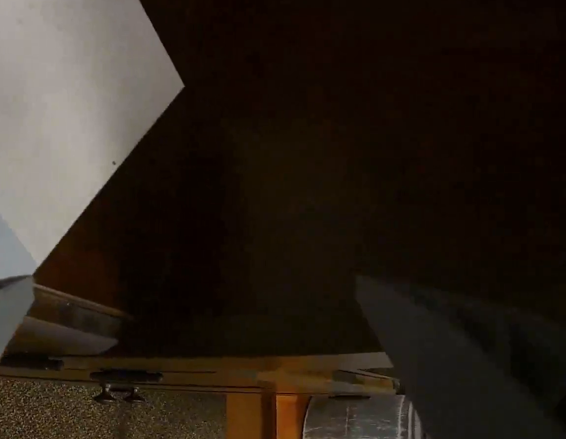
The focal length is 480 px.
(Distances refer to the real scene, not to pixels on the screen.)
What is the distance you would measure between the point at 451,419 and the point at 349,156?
16.7cm

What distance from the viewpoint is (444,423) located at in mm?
89

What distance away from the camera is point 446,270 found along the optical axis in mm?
201

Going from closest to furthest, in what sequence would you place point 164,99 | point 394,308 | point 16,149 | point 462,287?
1. point 394,308
2. point 16,149
3. point 462,287
4. point 164,99

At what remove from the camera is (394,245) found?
21.4cm

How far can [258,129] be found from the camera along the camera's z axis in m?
0.274

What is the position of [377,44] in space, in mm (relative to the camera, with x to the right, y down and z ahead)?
(53, -93, 257)

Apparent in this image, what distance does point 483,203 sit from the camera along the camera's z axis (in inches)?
8.06

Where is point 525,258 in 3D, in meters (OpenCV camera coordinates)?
(0.092, 0.016, 0.190)

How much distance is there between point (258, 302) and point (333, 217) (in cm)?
5.3

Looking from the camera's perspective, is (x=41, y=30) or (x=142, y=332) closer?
(x=41, y=30)

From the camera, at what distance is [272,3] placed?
30.6cm

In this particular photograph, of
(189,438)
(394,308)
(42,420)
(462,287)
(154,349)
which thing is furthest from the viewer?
(189,438)

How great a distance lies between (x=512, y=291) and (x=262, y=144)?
0.142 m

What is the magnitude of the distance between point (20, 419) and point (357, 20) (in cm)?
105.2

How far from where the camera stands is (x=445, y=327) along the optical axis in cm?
8.8

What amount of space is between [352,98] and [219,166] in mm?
84

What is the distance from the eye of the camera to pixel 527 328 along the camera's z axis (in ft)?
0.270

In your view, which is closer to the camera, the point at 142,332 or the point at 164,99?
the point at 142,332

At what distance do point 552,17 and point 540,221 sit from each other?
10.0 cm

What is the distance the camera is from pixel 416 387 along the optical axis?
97mm

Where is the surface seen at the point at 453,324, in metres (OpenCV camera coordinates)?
(0.029, 0.018, 0.087)

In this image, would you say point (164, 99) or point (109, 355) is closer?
point (109, 355)
